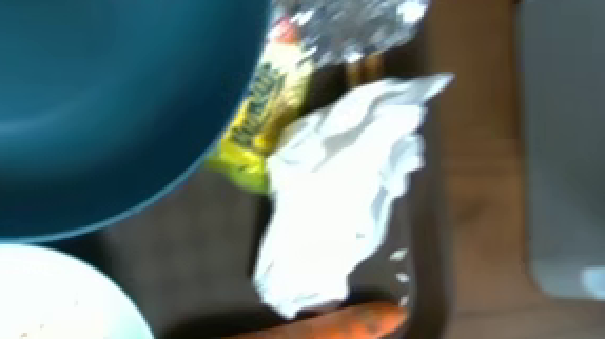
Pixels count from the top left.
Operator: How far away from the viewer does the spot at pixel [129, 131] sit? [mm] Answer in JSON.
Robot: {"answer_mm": 274}
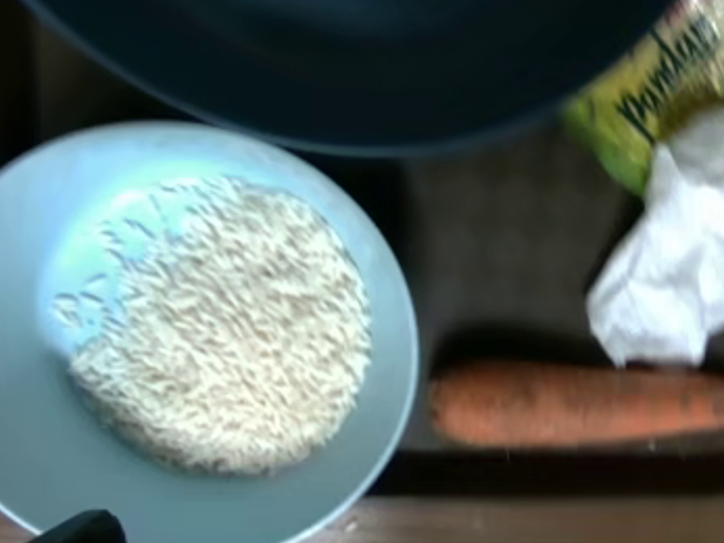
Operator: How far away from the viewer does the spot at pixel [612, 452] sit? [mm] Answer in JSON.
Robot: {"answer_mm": 248}
